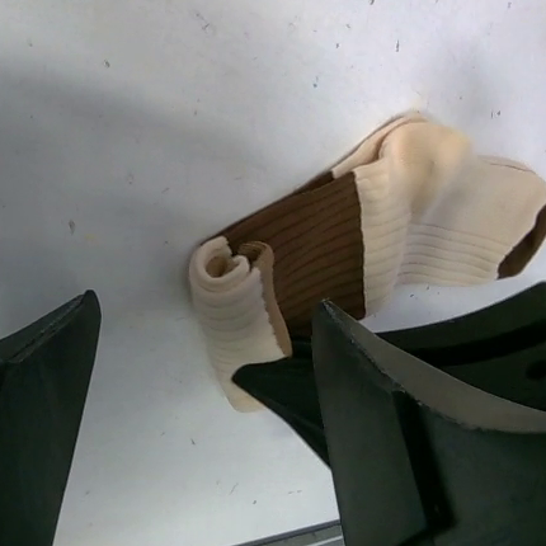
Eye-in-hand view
Question for the scene: gripper goes 7 inches ahead in its facing direction — is the sock at (413, 208) still beyond it? True or false? false
does the gripper need to shift right to line up with the sock at (413, 208)
True or false? true
